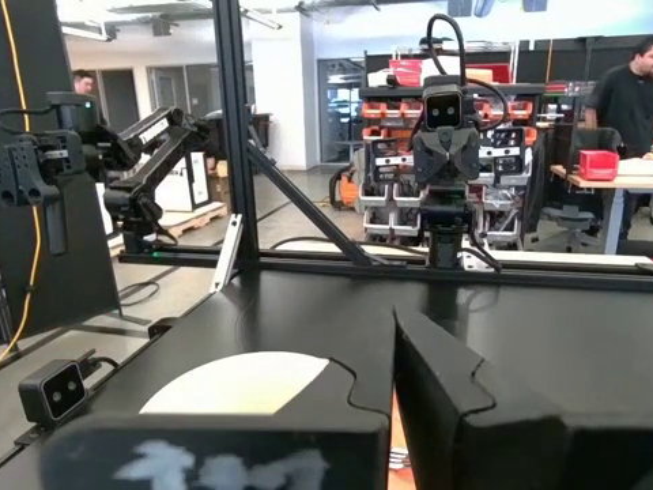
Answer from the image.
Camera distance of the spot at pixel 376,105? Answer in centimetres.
232.2 centimetres

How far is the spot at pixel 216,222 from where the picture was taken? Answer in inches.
148.5 inches

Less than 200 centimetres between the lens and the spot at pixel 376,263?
yes

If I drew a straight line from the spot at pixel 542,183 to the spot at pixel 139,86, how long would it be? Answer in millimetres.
4040 millimetres

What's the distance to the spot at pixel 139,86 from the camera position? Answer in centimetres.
460.7 centimetres

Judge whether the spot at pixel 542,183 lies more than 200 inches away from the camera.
no

